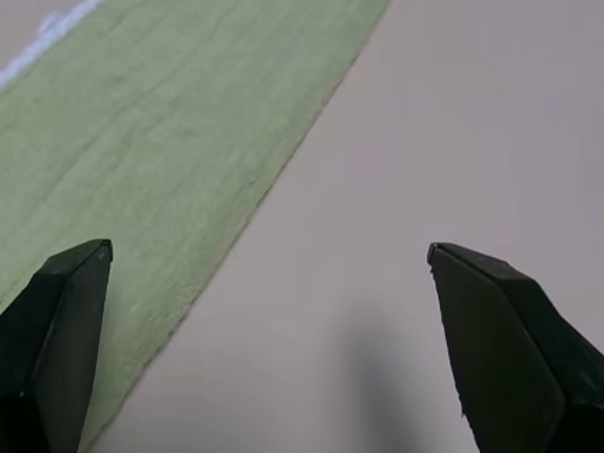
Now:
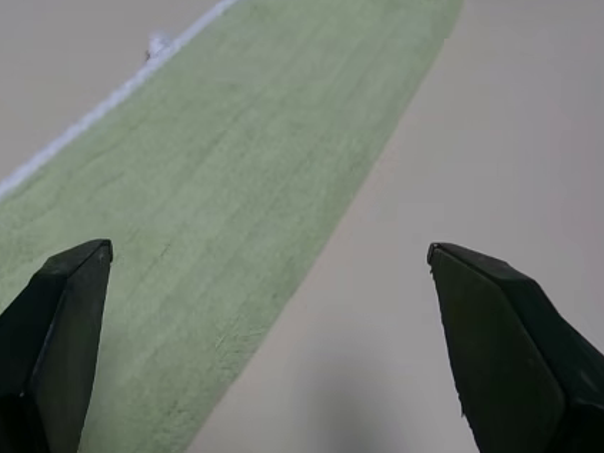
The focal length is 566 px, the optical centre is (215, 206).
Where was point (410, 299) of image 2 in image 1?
hidden
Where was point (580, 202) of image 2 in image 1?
out of view
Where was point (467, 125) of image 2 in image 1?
[511, 74]
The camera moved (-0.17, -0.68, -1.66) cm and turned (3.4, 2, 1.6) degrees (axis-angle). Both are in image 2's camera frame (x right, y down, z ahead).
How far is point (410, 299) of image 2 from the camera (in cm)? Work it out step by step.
Match in image 1: hidden, so can't triangulate
Estimated depth ≈ 19.5 cm
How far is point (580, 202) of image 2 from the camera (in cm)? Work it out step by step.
Match in image 1: out of view, so can't triangulate
Estimated depth ≈ 22.3 cm
